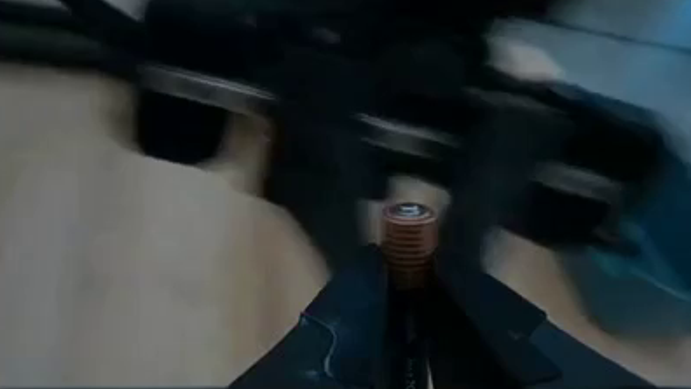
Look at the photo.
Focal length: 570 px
What's the distance from my viewpoint to the surface at column 18, row 133?
About 42.9 centimeters.
how far between the surface at column 129, row 164 and the battery at pixel column 405, row 318
About 38.8 centimeters.
Is the battery at pixel column 405, row 318 less than 7 centimeters from the camera? True or false?
False.
camera to the surface at column 477, row 218 distance pls
About 15.9 centimeters.
Straight-line distance, the surface at column 477, row 218 to the surface at column 123, row 335?
About 26.7 centimeters.
Estimate the distance from the camera to the surface at column 428, row 239.
About 9.8 centimeters.
With the surface at column 295, row 100 as zero, what's the depth of the surface at column 123, row 335?
About 18.3 centimeters.
Say the depth of the surface at column 604, row 124.
About 18.7 centimeters.
